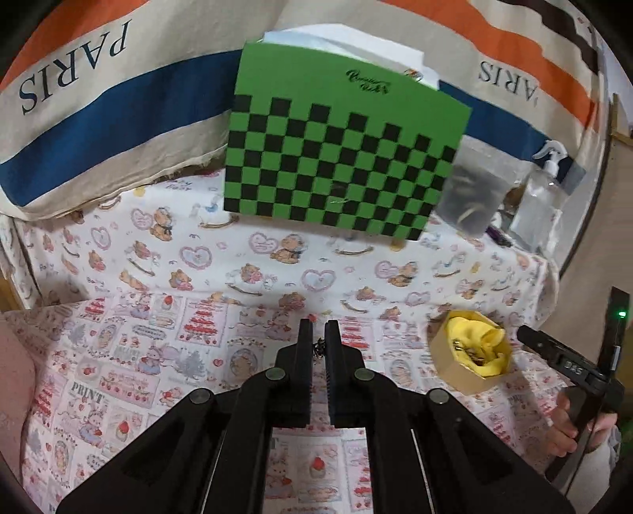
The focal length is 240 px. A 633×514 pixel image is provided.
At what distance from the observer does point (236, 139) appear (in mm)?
148

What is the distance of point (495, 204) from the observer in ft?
0.80

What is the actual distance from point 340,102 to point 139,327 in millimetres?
299

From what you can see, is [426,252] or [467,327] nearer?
[426,252]

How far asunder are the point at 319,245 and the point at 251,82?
0.16 metres

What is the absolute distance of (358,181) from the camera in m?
0.17

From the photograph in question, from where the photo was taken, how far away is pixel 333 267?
25.6cm

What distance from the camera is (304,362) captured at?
0.08m

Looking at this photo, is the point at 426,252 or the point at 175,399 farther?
the point at 426,252

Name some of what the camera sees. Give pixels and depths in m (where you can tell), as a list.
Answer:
- thin silver chain (317, 349)
- gold octagonal box (455, 370): 0.236 m

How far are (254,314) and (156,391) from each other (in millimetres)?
144

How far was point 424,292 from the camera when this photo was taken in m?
0.29

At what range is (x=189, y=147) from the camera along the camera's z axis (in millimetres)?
195

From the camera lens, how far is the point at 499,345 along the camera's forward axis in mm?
269

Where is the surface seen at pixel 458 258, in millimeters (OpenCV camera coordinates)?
(176, -7, 260)

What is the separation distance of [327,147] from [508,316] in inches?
17.54

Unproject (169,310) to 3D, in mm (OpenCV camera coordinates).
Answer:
(-176, 56, 252)

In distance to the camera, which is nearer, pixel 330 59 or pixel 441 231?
pixel 330 59
